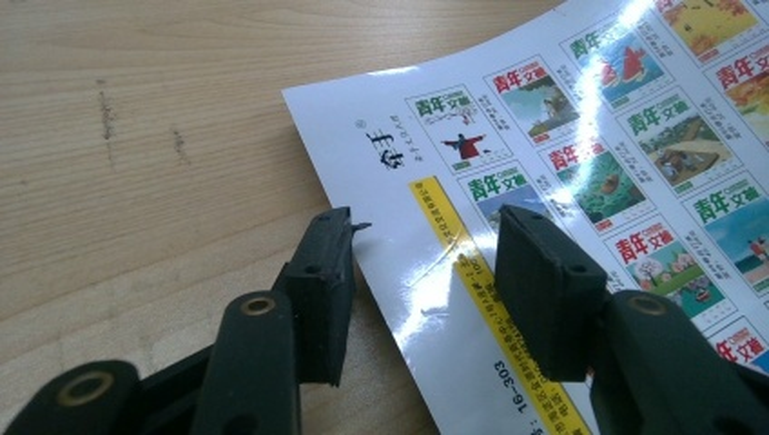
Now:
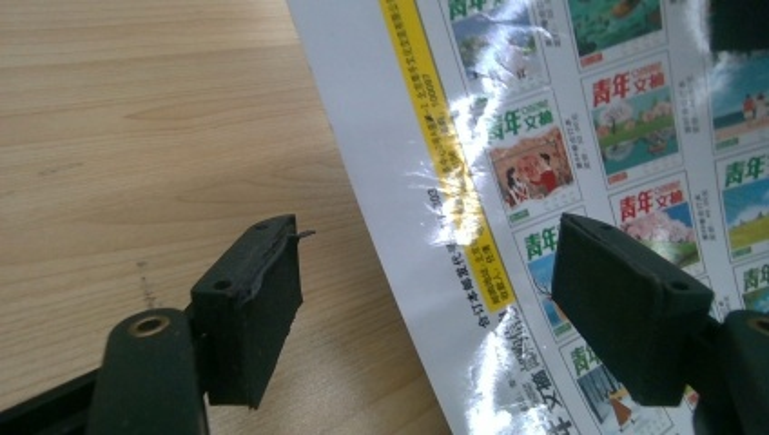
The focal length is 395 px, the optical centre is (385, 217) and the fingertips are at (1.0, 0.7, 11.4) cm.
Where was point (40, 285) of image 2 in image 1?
[6, 90]
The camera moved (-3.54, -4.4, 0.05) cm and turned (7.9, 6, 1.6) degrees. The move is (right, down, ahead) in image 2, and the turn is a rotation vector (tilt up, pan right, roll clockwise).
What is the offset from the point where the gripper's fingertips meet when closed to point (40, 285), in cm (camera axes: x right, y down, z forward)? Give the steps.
In image 1: (6, 90)
Lens distortion: small
Corrected for the turn = (6, 90) rotated by (-7.9, -6, -1.6) degrees = (-70, 149)
Shift in y = 149 − 285 = -136 px
Pixels from centre = 149 − 217 = -68 px
Depth = (focal length × move down − pixels from centre × move ahead) ÷ shift = (395 × (-4.4) − (-68) × 0.05) ÷ (-136) = (-1738 − (-3.4)) ÷ (-136) = -1734.6 ÷ (-136) = 12.8 cm
Right of the camera = (x − centre x) × depth ÷ focal length = (40 − 385) × 12.8 ÷ 395 = -11.2 cm
Down from the camera = (y − centre y) × depth ÷ focal length = (285 − 217) × 12.8 ÷ 395 = 2.2 cm
From the fingertips = (right, down, depth) − fingertips = (-11.2, 2.2, 12.8) − (1.0, 0.7, 11.4) = (-12.2, 1.5, 1.4) cm
Between the fingers? no
